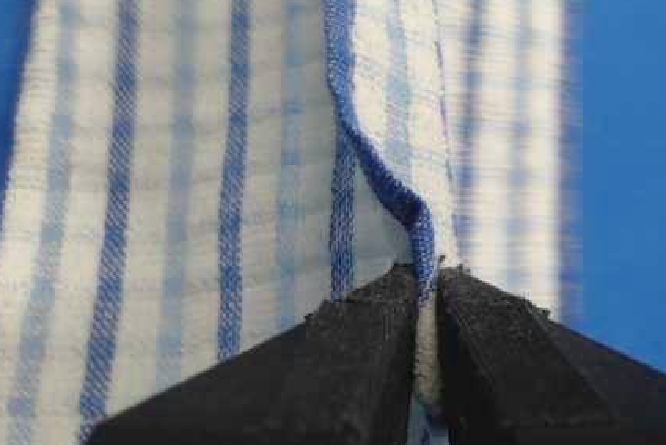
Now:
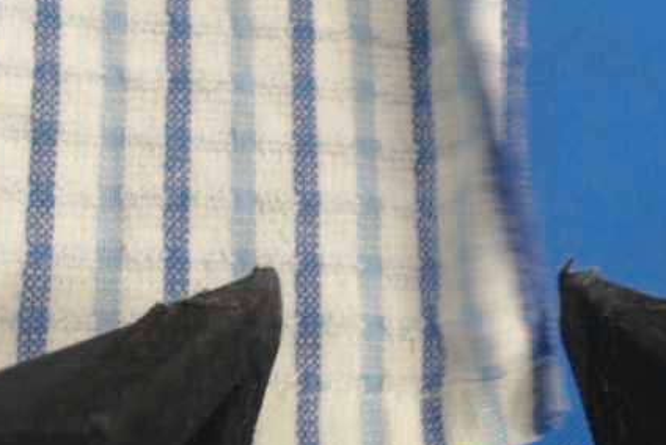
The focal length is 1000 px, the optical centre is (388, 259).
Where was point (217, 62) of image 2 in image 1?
[272, 133]
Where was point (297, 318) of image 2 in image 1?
hidden
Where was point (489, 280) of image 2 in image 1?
hidden
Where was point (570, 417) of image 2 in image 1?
out of view
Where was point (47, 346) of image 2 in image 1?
[113, 380]
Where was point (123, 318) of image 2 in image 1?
[181, 357]
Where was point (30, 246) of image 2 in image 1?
[101, 289]
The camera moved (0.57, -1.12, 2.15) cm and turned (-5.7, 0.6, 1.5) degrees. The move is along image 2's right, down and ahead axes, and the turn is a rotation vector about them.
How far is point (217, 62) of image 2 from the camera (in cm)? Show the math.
In image 1: (272, 133)
Lens distortion: small
With the camera's turn undone = (272, 133) rotated by (5.7, -0.6, -1.5) degrees = (255, 33)
Shift in x = 255 - 217 = 38 px
Pixels from centre = 255 - 388 = -133 px
Depth = (focal length * move right - pixels from centre * move ahead) / shift = (1000 * 0.57 - (-133) * 2.15) / 38 = (570 - (-285.95)) / 38 = 855.95 / 38 = 22.5 cm
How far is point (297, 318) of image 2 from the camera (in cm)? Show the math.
In image 1: hidden, so can't triangulate
Depth by eye: about 21.3 cm
